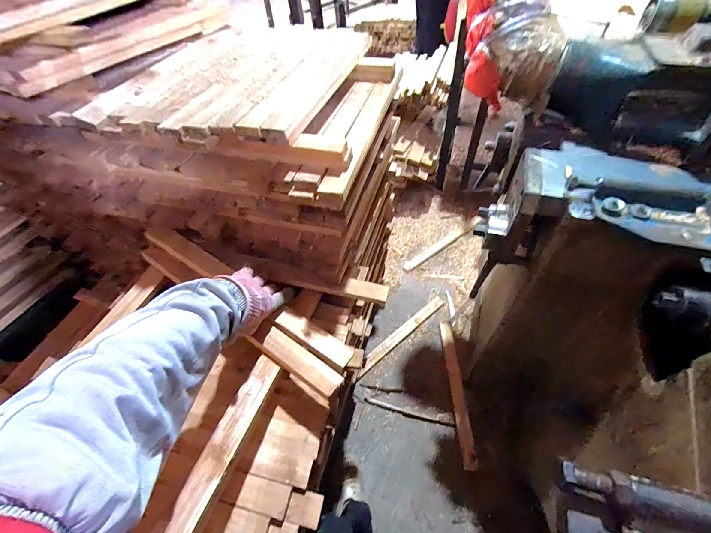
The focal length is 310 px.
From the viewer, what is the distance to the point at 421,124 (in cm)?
166.0

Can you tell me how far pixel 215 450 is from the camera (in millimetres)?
408

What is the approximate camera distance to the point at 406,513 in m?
0.92

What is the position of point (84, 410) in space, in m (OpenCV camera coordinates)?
(-0.199, 0.106, 0.228)

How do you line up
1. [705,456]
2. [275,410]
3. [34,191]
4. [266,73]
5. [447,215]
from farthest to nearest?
1. [447,215]
2. [34,191]
3. [266,73]
4. [275,410]
5. [705,456]

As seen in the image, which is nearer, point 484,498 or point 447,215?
point 484,498

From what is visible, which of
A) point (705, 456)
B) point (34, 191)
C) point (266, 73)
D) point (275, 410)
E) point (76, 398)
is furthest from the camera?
point (34, 191)

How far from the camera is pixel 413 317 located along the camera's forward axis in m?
1.28

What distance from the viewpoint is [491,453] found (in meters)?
0.92

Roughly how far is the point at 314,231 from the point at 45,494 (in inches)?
18.08

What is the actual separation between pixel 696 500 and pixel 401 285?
3.793ft

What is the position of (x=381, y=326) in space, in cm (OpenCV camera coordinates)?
(11.0, 24.9, 129.2)

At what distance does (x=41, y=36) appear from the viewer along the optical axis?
0.51 m

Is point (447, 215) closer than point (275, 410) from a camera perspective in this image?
No

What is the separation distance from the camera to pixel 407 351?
1.20m

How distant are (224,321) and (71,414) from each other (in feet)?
0.57

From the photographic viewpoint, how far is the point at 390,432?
1.03 metres

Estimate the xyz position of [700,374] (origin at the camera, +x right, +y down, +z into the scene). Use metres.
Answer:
(0.422, 0.133, 0.380)

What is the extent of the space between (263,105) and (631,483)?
2.079 feet

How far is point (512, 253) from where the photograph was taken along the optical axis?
598 millimetres

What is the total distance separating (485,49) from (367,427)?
1.08m

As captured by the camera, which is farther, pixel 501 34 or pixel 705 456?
pixel 501 34

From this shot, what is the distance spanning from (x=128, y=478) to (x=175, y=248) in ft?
1.89
